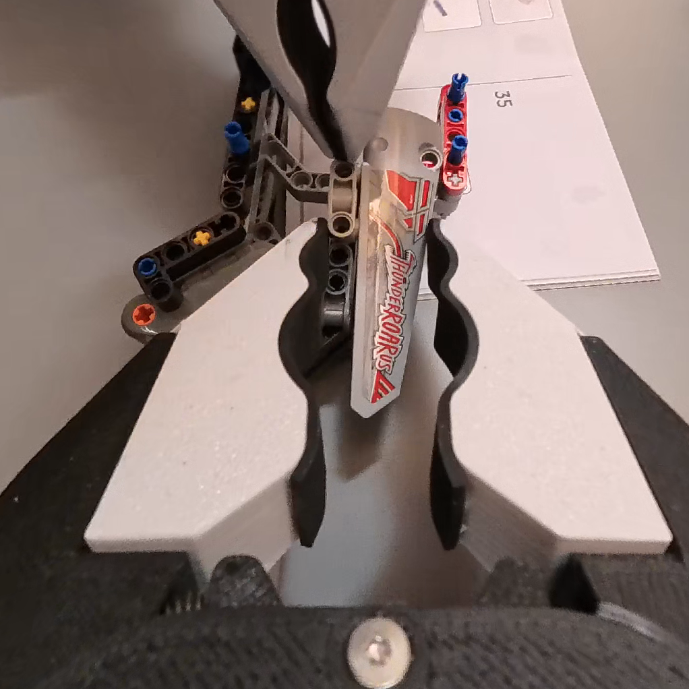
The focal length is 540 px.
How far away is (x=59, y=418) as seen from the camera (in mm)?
180

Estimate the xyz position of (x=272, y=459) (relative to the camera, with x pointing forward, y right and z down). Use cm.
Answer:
(7.5, -0.9, 1.4)

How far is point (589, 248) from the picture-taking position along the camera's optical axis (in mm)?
184

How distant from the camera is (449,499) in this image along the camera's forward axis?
3.00 inches

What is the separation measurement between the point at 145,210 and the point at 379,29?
134mm

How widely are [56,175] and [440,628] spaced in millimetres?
227

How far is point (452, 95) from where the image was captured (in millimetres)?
175

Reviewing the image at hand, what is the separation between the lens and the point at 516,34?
0.23 metres

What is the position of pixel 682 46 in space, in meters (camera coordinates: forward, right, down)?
(0.216, 0.150, -0.132)

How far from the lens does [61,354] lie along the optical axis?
0.19m

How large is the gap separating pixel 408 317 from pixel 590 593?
8.8 centimetres

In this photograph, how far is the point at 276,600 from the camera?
0.202 feet

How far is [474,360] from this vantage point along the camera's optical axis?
0.09 metres

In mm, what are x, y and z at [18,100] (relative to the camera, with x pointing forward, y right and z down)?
(238, -144, -109)

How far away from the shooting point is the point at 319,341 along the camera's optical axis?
0.372 ft
